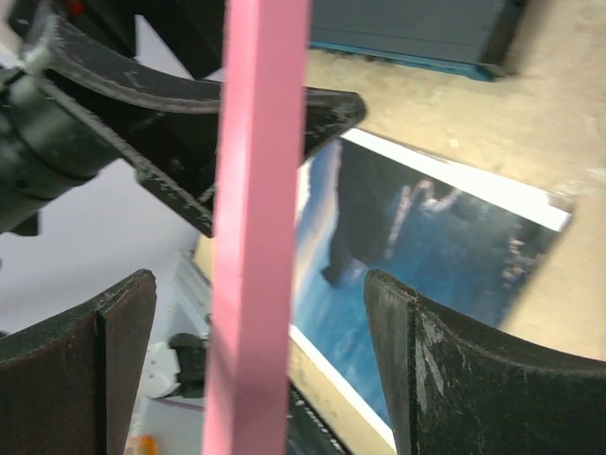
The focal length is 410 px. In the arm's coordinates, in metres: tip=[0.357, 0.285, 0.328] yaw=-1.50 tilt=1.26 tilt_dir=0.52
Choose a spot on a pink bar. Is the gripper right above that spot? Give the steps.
Pink bar: pixel (266, 23)
Where the gripper would land: (563, 284)
Error right in the picture ≈ 0.030 m (measured in the arm's xy plane; from this camera angle, the point appears left of the landing spot)
Error up in the picture ≈ 0.074 m
Picture right, in the arm's axes = (cos(yaw), sin(yaw)) = (cos(-1.50), sin(-1.50)) = (0.071, -0.997)
Picture up, in the arm's axes = (-sin(yaw), cos(yaw)) = (0.997, 0.071)
Move = error right × picture right + error up × picture up = 0.030 × (0.071, -0.997) + 0.074 × (0.997, 0.071) = (0.076, -0.025) m
Target = tip + move = (0.357, 0.285) + (0.076, -0.025) = (0.433, 0.260) m
Distance to move = √(0.076² + (-0.025)²) = 0.080 m
Lined up (within 0.02 m)? 0.080 ≥ 0.02, so no
